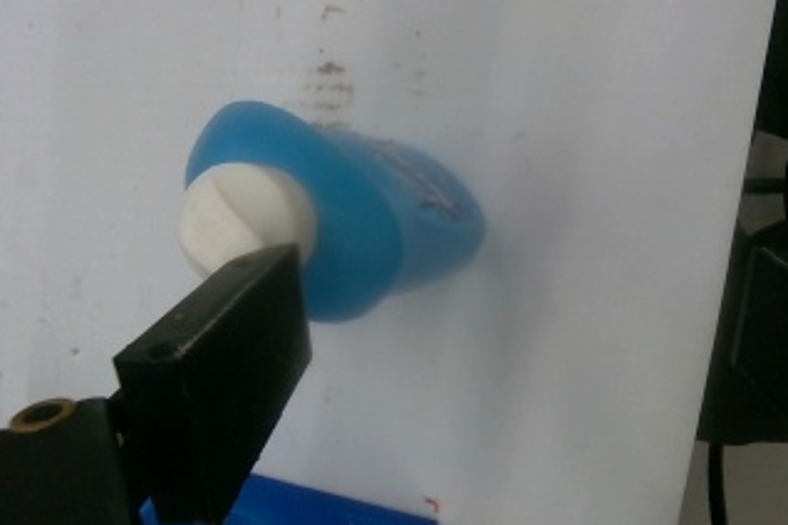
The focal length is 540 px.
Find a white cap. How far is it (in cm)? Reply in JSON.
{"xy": [246, 211], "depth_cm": 12.6}
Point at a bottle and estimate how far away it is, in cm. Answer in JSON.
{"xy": [338, 191], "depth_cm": 15.0}
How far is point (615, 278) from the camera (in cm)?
30.1
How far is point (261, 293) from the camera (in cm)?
8.6
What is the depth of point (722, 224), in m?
0.288
